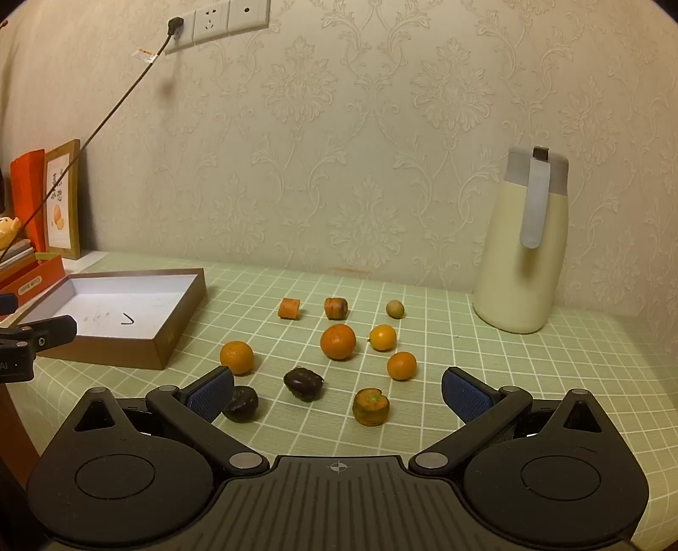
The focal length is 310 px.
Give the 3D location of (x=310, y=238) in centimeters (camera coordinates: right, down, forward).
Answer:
(-5.5, -10.4, 60.3)

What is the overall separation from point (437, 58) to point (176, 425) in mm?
580

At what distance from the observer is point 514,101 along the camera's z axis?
401 mm

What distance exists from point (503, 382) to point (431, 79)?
0.474 m

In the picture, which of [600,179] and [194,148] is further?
[194,148]

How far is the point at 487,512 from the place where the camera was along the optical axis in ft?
0.131

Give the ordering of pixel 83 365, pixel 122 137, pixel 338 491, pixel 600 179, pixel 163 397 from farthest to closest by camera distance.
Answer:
pixel 122 137, pixel 600 179, pixel 83 365, pixel 163 397, pixel 338 491

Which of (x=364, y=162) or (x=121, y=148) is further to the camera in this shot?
(x=121, y=148)

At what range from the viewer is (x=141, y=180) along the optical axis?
0.629 m

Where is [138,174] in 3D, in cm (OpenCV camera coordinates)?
(-49.0, -29.0, 62.3)

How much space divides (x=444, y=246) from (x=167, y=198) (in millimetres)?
609

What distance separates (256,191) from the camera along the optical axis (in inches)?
22.99

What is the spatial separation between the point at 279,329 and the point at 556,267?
40.9cm

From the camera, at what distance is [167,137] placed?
1.863 feet

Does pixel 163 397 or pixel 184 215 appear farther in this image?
pixel 184 215

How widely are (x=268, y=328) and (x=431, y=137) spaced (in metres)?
0.403

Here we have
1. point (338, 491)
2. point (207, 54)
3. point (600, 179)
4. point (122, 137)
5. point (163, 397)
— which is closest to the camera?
point (338, 491)

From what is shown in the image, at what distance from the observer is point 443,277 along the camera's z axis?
573 mm

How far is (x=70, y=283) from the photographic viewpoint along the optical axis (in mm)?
478

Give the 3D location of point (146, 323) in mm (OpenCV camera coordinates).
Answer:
(-298, 47, 425)

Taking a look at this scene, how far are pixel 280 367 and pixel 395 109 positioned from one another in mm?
441

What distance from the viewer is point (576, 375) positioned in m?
0.336

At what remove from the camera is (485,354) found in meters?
0.390
